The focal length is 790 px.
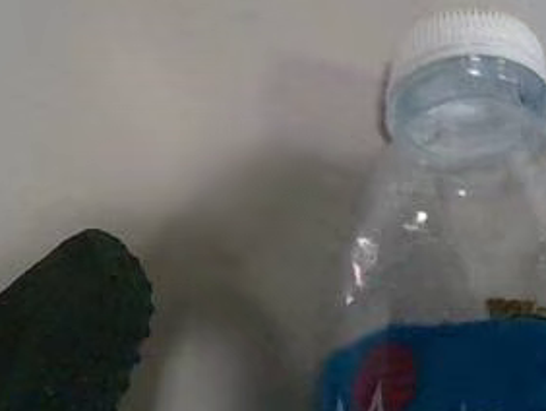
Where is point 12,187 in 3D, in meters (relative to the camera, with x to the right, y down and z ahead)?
(-0.043, -0.003, 0.132)

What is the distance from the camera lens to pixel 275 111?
148 mm

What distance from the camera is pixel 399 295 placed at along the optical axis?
0.105 meters

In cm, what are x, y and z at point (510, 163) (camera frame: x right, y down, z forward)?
(3.6, -0.6, 11.8)

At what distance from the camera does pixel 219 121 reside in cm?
14.4

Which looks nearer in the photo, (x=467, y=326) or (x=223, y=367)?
(x=467, y=326)

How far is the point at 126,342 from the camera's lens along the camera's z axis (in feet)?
0.300

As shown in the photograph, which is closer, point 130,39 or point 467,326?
point 467,326

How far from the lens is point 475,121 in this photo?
12.3cm

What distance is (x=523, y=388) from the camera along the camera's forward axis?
0.089 m

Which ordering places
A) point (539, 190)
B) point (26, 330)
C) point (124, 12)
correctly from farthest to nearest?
point (124, 12)
point (539, 190)
point (26, 330)

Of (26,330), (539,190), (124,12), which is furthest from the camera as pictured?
(124,12)

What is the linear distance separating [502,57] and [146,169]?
63mm

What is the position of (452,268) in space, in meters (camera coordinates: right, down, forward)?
(0.025, 0.009, 0.106)

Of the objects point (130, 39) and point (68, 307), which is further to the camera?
point (130, 39)

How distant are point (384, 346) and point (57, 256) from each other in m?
0.043

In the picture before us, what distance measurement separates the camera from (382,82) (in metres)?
0.154

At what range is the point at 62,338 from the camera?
0.078 metres

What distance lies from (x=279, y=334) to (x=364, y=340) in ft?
0.100

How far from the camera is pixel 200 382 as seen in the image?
0.126 metres
